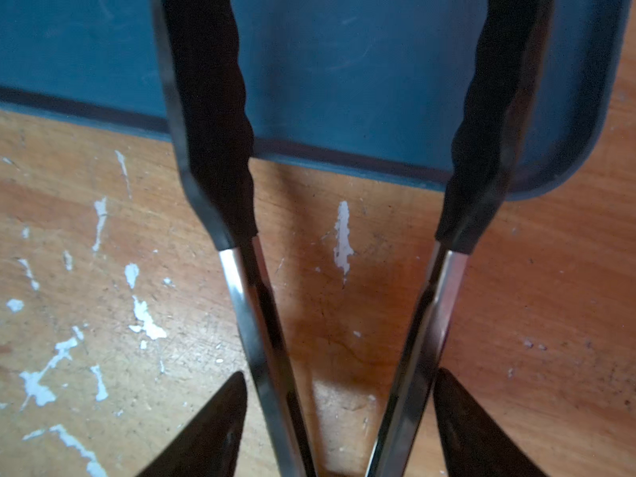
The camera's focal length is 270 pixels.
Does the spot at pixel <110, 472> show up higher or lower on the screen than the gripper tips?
Lower.
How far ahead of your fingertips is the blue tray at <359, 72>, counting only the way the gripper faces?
6.1cm.
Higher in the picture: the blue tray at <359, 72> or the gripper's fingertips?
The blue tray at <359, 72>.
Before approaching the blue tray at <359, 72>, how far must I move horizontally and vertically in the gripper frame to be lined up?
0.6cm to the right / 9.4cm up.
